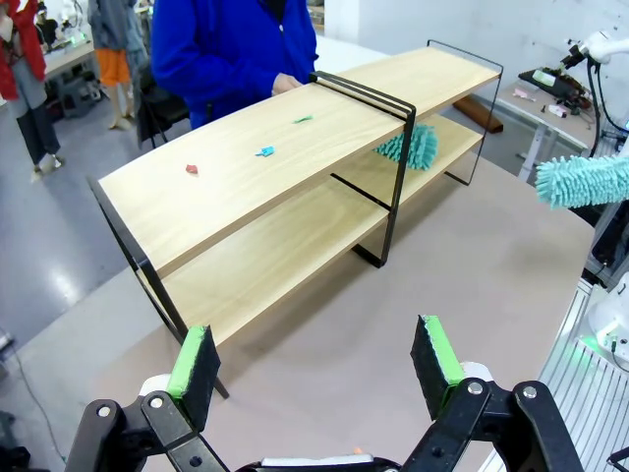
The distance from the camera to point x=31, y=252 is 74.3 in.
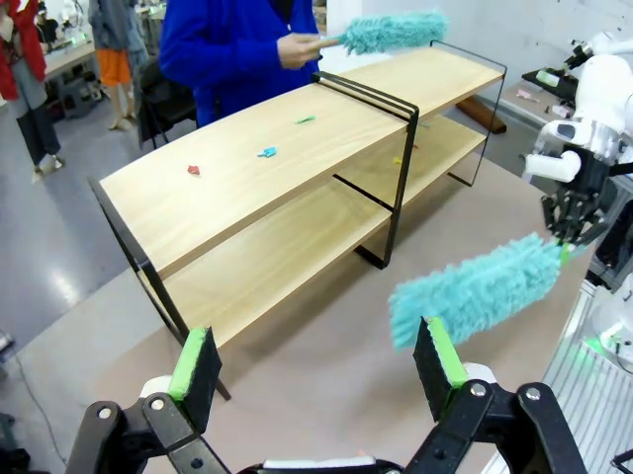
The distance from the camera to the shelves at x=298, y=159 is 16.6 in.
